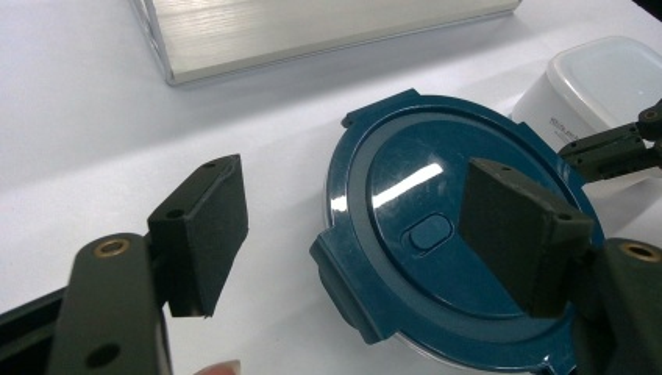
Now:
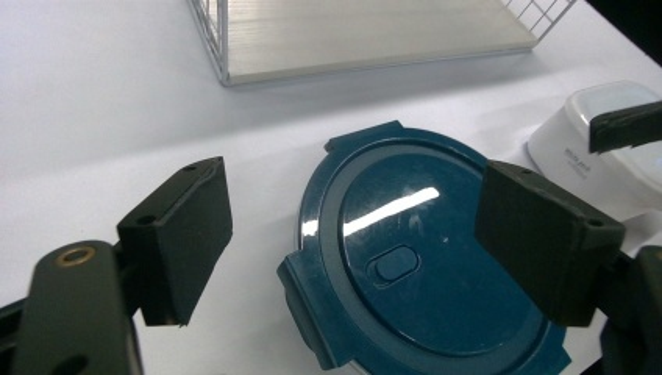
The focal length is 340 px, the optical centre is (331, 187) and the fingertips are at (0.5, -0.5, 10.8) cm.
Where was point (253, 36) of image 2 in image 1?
[199, 27]
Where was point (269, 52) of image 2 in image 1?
[217, 43]
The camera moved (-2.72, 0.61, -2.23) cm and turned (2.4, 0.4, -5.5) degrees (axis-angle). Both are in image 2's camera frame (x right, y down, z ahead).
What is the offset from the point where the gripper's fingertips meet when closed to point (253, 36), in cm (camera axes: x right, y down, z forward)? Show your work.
Same point in image 1: (199, 27)
Lens distortion: small
Without the rotation = (199, 27) rotated by (-2.4, -0.4, 5.5) degrees = (214, 32)
Parallax in x = 214 − 253 = -39 px
Pixels from centre = 214 − 331 = -117 px
Depth = (focal length × move right − pixels from centre × move ahead) / parallax = (340 × (-2.72) − (-117) × (-2.23)) / (-39) = (-924.8 − 260.91) / (-39) = -1185.71 / (-39) = 30.4 cm
Right of the camera = (x − centre x) × depth / focal length = (253 − 331) × 30.4 / 340 = -7.0 cm
Down from the camera = (y − centre y) × depth / focal length = (36 − 187) × 30.4 / 340 = -13.5 cm
From the fingertips = (right, down, depth) − fingertips = (-7.0, -13.5, 30.4) − (0.5, -0.5, 10.8) = (-7.5, -13.0, 19.6) cm
If I closed now, would that point be between the fingertips? no
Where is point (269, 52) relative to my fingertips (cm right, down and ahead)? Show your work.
Same point in image 1: (217, 43)
Lens distortion: small
Without the rotation = (217, 43) rotated by (-2.4, -0.4, 5.5) degrees = (230, 49)
Parallax in x = 230 − 269 = -39 px
Pixels from centre = 230 − 331 = -101 px
Depth = (focal length × move right − pixels from centre × move ahead) / parallax = (340 × (-2.72) − (-101) × (-2.23)) / (-39) = (-924.8 − 225.23) / (-39) = -1150.03 / (-39) = 29.5 cm
Right of the camera = (x − centre x) × depth / focal length = (269 − 331) × 29.5 / 340 = -5.4 cm
Down from the camera = (y − centre y) × depth / focal length = (52 − 187) × 29.5 / 340 = -11.7 cm
From the fingertips = (right, down, depth) − fingertips = (-5.4, -11.7, 29.5) − (0.5, -0.5, 10.8) = (-5.9, -11.2, 18.7) cm
If I closed now, would that point be between the fingertips? no
